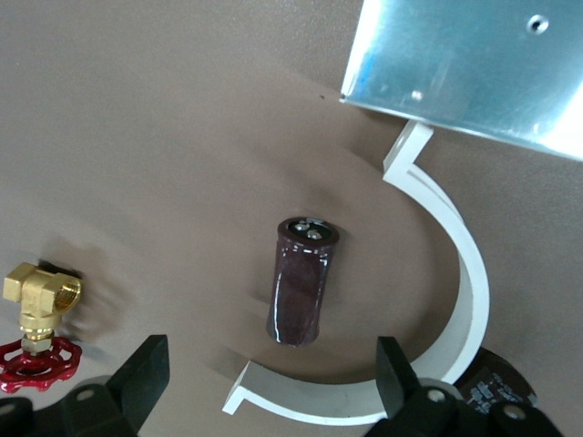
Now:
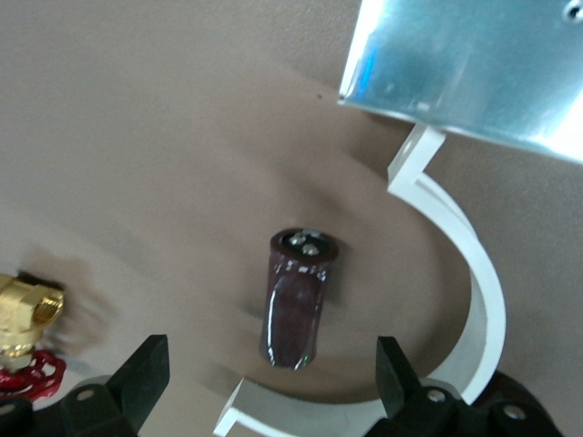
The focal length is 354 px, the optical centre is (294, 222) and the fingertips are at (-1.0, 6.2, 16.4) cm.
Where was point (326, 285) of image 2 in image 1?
[328, 267]
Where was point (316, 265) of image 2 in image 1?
[319, 249]
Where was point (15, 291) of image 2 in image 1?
[38, 278]
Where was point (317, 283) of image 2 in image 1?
[320, 266]
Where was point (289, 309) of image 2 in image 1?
[294, 290]
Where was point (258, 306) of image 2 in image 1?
[264, 290]
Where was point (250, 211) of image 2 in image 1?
[258, 201]
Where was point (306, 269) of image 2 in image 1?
[310, 252]
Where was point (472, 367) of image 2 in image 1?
[460, 343]
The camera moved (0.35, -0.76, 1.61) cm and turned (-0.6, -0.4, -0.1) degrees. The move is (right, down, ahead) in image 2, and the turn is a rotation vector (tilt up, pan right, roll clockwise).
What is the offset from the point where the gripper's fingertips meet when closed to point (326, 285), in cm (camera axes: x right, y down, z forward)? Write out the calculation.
Same point in image 1: (328, 267)
Lens distortion: small
Without the rotation = (328, 267) rotated by (0.6, 0.4, 0.1) degrees = (330, 263)
Parallax in y = 263 - 285 = -22 px
Pixels from centre = 263 - 222 = 41 px
Depth = (focal length · move down - pixels from centre · move ahead) / parallax = (354 · (-0.76) - 41 · 1.61) / (-22) = (-269.04 - 66.01) / (-22) = -335.05 / (-22) = 15.2 cm
Right of the camera = (x - centre x) · depth / focal length = (326 - 294) · 15.2 / 354 = 1.4 cm
Down from the camera = (y - centre y) · depth / focal length = (285 - 222) · 15.2 / 354 = 2.7 cm
Offset = (right, down, depth) - fingertips = (1.4, 2.7, 15.2) - (-1.0, 6.2, 16.4) = (2.4, -3.5, -1.2) cm
Between the fingers? no
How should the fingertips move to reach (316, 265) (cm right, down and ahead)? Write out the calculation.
Same point in image 1: (319, 249)
Lens distortion: small
Without the rotation = (319, 249) rotated by (0.6, 0.4, 0.1) degrees = (321, 245)
Parallax in y = 245 - 265 = -20 px
Pixels from centre = 245 - 222 = 23 px
Depth = (focal length · move down - pixels from centre · move ahead) / parallax = (354 · (-0.76) - 23 · 1.61) / (-20) = (-269.04 - 37.03) / (-20) = -306.07 / (-20) = 15.3 cm
Right of the camera = (x - centre x) · depth / focal length = (316 - 294) · 15.3 / 354 = 1.0 cm
Down from the camera = (y - centre y) · depth / focal length = (265 - 222) · 15.3 / 354 = 1.9 cm
Offset = (right, down, depth) - fingertips = (1.0, 1.9, 15.3) - (-1.0, 6.2, 16.4) = (2.0, -4.3, -1.1) cm
Between the fingers? no
